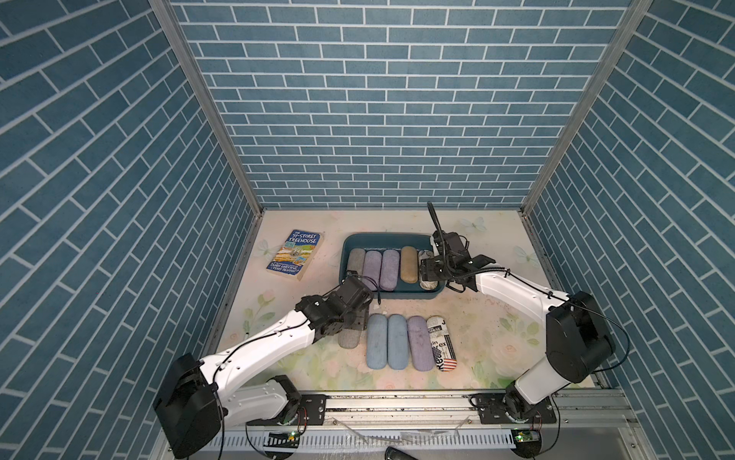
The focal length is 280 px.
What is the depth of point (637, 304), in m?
0.733
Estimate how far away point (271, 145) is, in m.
1.033
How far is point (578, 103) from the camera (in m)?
0.907
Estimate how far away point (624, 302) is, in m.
0.770
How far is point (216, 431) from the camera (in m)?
0.443
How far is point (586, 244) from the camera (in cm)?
91.3
